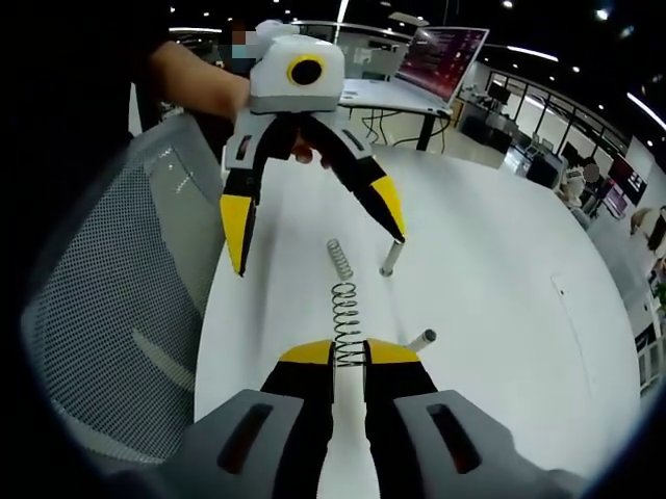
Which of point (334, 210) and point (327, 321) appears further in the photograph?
point (334, 210)

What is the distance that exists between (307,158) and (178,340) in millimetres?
246

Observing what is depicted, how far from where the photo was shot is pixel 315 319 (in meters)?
0.213

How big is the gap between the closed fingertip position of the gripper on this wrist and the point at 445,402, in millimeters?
82

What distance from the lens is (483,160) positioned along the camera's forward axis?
3.036m

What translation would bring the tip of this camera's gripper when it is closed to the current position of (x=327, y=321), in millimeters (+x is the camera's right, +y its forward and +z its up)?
(-19, 88, -16)

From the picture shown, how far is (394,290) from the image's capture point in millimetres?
247

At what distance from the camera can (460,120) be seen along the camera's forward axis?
3.702m

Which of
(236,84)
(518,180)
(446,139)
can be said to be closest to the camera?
(236,84)

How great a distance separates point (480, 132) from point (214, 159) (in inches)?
202.96

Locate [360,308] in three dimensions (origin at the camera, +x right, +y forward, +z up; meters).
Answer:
(0.020, 0.228, -0.067)

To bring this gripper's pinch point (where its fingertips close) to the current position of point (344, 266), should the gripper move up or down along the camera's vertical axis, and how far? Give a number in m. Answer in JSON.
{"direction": "up", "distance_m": 0.037}

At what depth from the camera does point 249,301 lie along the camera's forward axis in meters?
0.216

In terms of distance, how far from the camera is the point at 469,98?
3.501 m

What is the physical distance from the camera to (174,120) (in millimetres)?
189

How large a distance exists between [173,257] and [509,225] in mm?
587

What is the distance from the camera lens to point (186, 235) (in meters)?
0.222

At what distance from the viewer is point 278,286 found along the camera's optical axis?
23.5 cm

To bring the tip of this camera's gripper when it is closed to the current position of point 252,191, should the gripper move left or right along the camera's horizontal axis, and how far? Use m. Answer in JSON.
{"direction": "left", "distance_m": 0.062}

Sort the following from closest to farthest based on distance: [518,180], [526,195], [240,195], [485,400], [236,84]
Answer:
[240,195] < [485,400] < [236,84] < [526,195] < [518,180]

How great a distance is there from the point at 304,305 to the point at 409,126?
3.906 metres

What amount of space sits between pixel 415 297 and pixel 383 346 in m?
0.160

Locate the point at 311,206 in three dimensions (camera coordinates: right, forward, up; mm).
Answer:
(-47, 334, 59)

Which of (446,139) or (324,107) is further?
(446,139)

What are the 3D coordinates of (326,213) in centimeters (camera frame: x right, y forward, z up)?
(-2.4, 32.6, 4.7)

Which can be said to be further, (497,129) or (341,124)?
(497,129)

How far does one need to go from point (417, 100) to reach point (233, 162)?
0.464 meters
